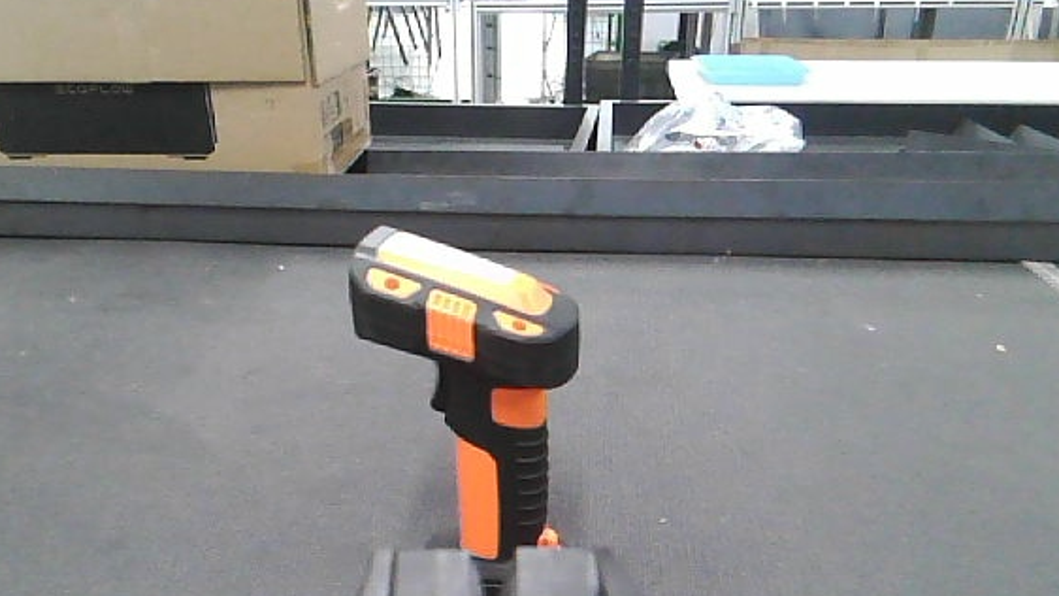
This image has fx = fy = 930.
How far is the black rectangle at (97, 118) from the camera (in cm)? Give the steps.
Real size ≈ 7.2 cm
Opposite edges: (97, 83), (97, 153)
Size in pixels = 153 − 83 = 70 px
Depth = focal length × real size / size in pixels = 930 × 7.2 / 70 = 95.7 cm
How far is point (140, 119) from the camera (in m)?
0.98
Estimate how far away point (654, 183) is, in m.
0.91
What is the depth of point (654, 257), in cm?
93.6
